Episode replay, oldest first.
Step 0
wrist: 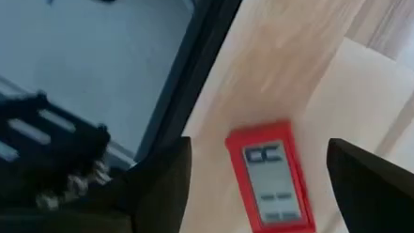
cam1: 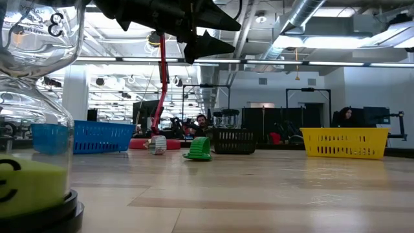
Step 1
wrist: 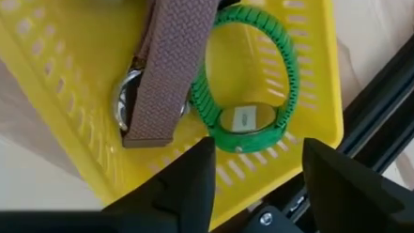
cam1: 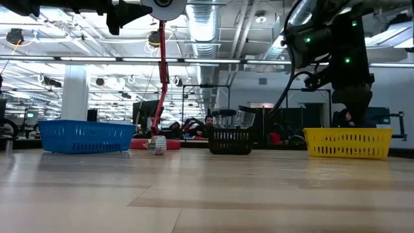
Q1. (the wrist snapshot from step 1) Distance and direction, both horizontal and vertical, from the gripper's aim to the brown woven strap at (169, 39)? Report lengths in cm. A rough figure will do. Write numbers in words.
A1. left by three centimetres; up by four centimetres

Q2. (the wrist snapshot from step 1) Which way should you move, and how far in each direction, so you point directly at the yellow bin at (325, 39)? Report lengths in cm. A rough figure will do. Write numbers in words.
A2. right by three centimetres; up by three centimetres

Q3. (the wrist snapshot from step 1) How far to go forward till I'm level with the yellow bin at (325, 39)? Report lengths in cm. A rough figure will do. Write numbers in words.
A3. four centimetres

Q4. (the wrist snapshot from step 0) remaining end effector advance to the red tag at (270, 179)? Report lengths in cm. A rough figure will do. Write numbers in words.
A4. four centimetres

